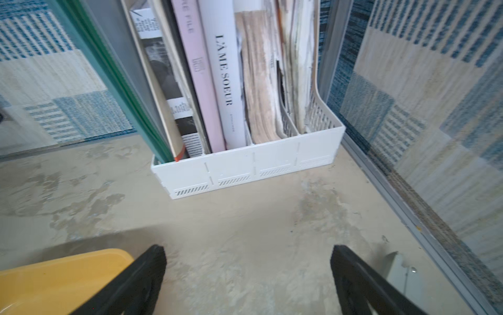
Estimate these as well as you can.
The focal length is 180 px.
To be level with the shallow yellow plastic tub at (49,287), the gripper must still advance 8.0 cm.
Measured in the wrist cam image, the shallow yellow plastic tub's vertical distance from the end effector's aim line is 17.8 cm down.
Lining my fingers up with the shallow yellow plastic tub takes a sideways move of 27.9 cm to the left.
